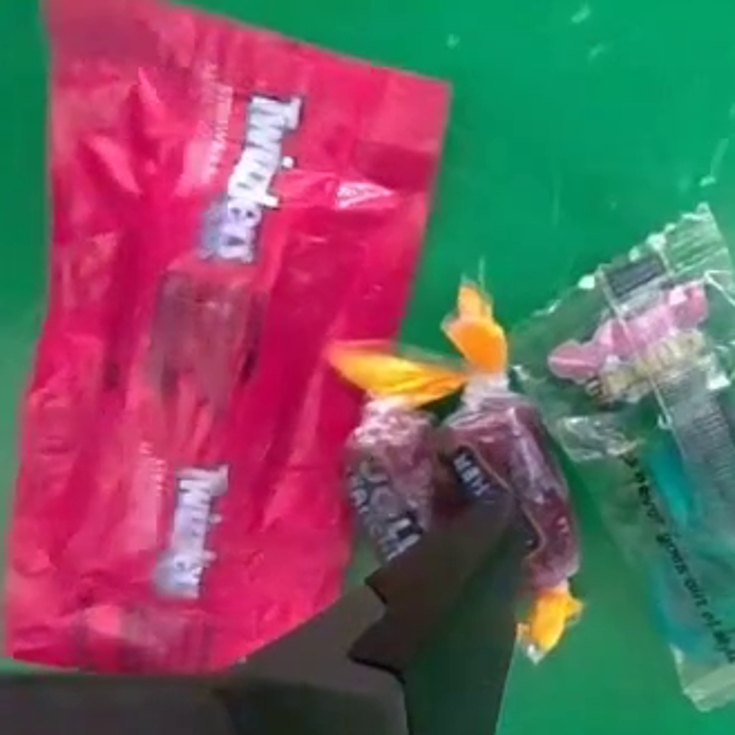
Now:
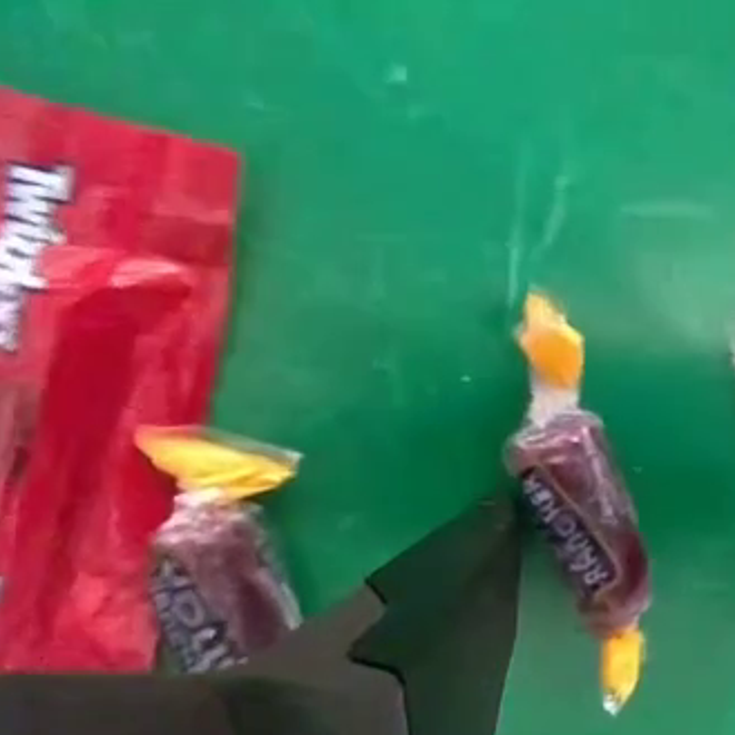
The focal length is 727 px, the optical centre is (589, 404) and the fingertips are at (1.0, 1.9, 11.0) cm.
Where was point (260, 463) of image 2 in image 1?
[439, 372]
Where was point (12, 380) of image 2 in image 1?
[247, 289]
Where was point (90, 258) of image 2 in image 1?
[315, 180]
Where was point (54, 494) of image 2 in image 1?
[276, 391]
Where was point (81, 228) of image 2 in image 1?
[308, 154]
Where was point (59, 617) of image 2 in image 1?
[271, 507]
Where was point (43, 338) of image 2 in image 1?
[275, 251]
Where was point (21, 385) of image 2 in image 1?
[254, 293]
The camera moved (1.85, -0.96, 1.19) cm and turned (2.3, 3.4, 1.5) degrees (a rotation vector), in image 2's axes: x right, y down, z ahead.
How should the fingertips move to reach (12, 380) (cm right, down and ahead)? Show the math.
In image 1: (247, 289)
Lens distortion: small
Without the rotation = (247, 289) rotated by (-2.3, -3.4, -1.5) degrees = (192, 325)
Shift in x = 192 - 12 = 180 px
Pixels from centre = 192 - 589 = -397 px
Depth = (focal length * move right - pixels from centre * move ahead) / shift = (727 * 1.85 - (-397) * 1.19) / 180 = (1344.95 - (-472.43)) / 180 = 1817.38 / 180 = 10.1 cm
Right of the camera = (x - centre x) * depth / focal length = (12 - 589) * 10.1 / 727 = -8.0 cm
Down from the camera = (y - centre y) * depth / focal length = (380 - 404) * 10.1 / 727 = -0.3 cm
From the fingertips = (right, down, depth) - fingertips = (-8.0, -0.3, 10.1) - (1.0, 1.9, 11.0) = (-9.0, -2.2, -0.9) cm
Would closing now pinch that exact spot? no
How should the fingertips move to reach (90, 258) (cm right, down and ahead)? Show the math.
In image 1: (315, 180)
Lens distortion: small
Without the rotation = (315, 180) rotated by (-2.3, -3.4, -1.5) degrees = (262, 214)
Shift in x = 262 - 90 = 172 px
Pixels from centre = 262 - 589 = -327 px
Depth = (focal length * move right - pixels from centre * move ahead) / shift = (727 * 1.85 - (-327) * 1.19) / 172 = (1344.95 - (-389.13)) / 172 = 1734.08 / 172 = 10.1 cm
Right of the camera = (x - centre x) * depth / focal length = (90 - 589) * 10.1 / 727 = -6.9 cm
Down from the camera = (y - centre y) * depth / focal length = (258 - 404) * 10.1 / 727 = -2.0 cm
From the fingertips = (right, down, depth) - fingertips = (-6.9, -2.0, 10.1) - (1.0, 1.9, 11.0) = (-7.9, -3.9, -0.9) cm
Would closing now pinch that exact spot? no
